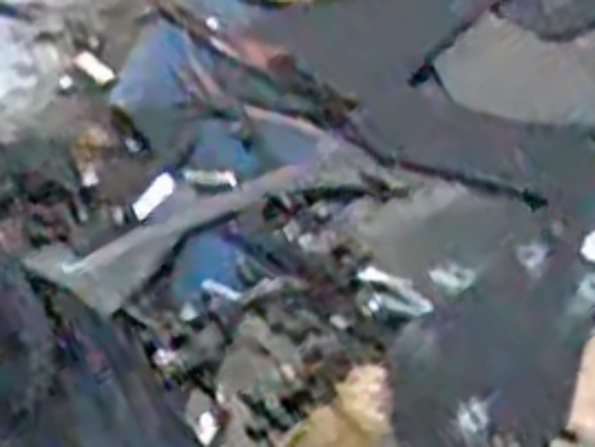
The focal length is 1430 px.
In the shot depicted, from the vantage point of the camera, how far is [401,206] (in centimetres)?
81.3

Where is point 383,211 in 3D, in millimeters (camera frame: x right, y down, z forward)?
(48, -7, 810)

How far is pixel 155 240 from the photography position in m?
0.774

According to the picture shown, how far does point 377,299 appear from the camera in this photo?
76.1 cm

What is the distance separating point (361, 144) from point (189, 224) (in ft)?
0.396

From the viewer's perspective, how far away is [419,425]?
70.0 cm

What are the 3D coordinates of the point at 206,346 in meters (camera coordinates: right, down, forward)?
(-0.046, 0.062, 0.724)

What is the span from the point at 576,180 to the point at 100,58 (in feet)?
0.958

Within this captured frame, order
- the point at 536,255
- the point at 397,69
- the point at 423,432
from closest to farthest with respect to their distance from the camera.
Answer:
1. the point at 423,432
2. the point at 536,255
3. the point at 397,69

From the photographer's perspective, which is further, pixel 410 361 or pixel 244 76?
pixel 244 76

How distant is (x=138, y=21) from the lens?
89.9cm

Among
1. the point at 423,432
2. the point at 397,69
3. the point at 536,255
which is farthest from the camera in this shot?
the point at 397,69

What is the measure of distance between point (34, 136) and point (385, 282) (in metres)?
0.219

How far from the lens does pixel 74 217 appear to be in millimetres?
776

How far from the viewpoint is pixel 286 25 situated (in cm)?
91.1

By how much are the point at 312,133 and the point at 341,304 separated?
133mm

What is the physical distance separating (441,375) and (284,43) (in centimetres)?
26.7

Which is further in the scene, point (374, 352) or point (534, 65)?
point (534, 65)

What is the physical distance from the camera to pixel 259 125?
0.848 metres

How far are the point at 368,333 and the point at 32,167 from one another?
0.214 metres

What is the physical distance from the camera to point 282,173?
82.0cm

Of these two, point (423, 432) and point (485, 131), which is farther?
point (485, 131)

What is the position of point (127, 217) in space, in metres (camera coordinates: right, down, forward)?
(-0.093, -0.003, 0.784)
